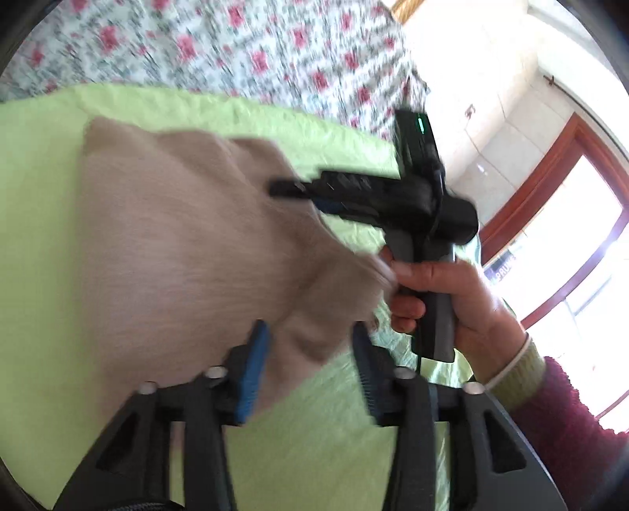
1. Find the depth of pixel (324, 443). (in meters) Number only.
0.163
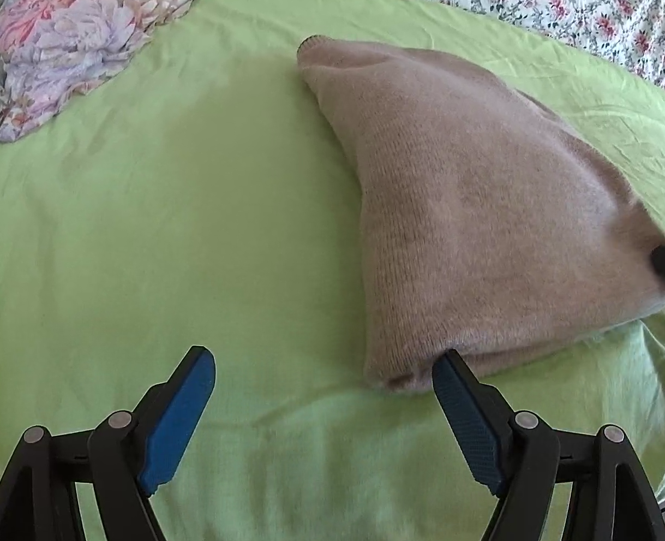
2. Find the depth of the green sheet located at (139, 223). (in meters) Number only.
0.187
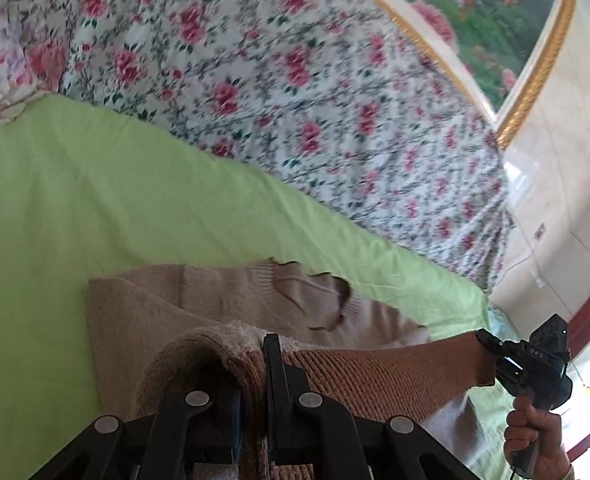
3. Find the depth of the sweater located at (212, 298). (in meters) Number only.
0.252
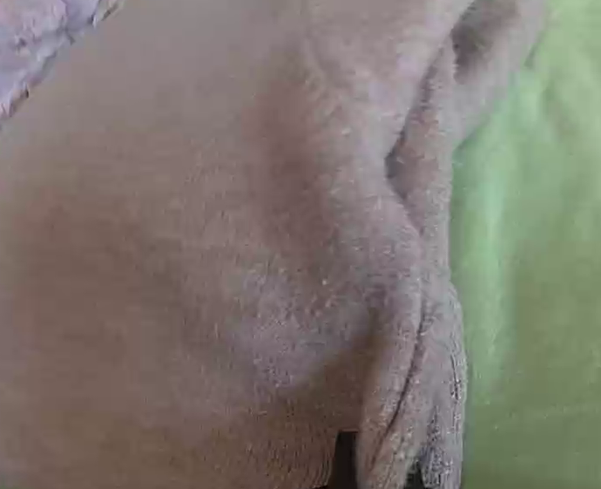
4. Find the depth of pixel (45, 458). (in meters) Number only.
0.135
